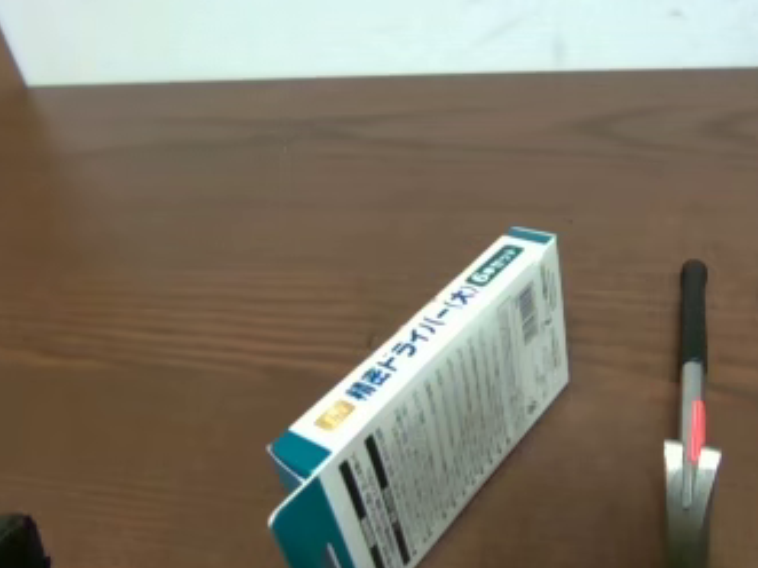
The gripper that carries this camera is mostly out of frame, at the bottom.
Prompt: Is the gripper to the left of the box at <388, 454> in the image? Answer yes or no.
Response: No

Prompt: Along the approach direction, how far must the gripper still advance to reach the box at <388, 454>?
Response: Estimated 0.112 m.

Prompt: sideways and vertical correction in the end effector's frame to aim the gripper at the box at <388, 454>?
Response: The gripper should go 0.024 m left and 0.077 m down.

